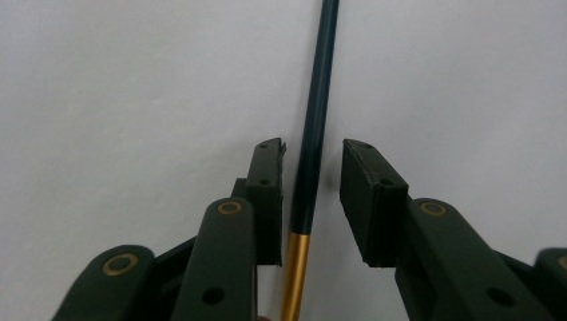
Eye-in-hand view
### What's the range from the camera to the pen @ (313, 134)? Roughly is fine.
About 11 centimeters.

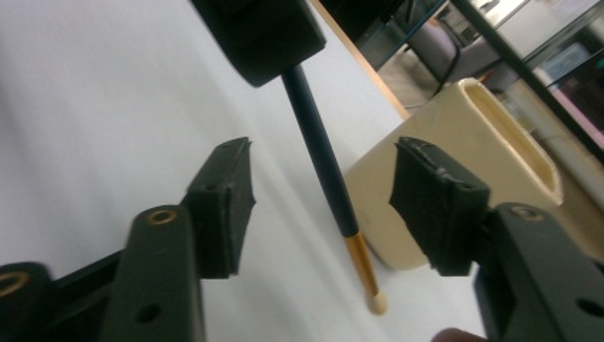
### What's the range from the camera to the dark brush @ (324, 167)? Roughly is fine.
About 10 centimeters.

